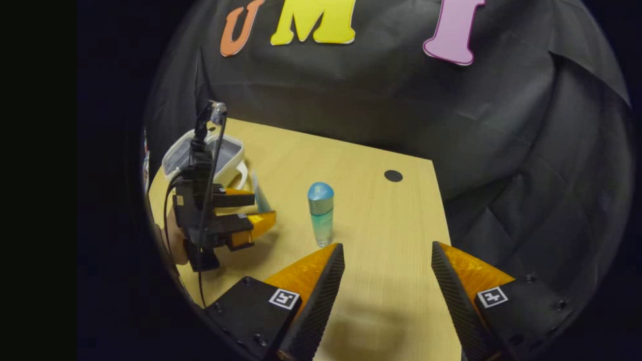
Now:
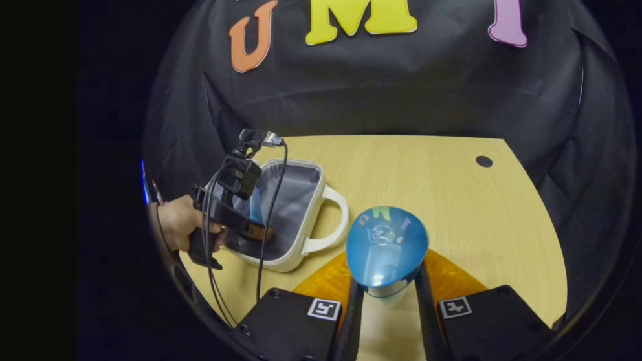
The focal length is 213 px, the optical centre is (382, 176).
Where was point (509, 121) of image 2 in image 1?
[440, 143]
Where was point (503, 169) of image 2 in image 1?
[412, 187]
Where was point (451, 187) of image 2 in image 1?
[340, 190]
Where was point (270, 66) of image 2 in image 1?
[244, 56]
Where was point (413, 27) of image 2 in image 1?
[350, 39]
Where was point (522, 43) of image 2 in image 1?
[466, 60]
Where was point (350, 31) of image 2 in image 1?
[302, 37]
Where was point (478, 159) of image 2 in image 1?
[388, 172]
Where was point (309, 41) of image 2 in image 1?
[272, 41]
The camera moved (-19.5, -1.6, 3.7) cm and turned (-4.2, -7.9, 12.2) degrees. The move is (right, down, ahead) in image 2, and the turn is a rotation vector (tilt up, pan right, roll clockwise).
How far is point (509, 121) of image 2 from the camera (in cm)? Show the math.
In image 1: (440, 143)
Lens distortion: too large to triangulate
Depth ≈ 65.5 cm
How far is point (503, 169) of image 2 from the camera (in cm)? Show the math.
In image 1: (412, 187)
Lens distortion: too large to triangulate
Depth ≈ 55.1 cm
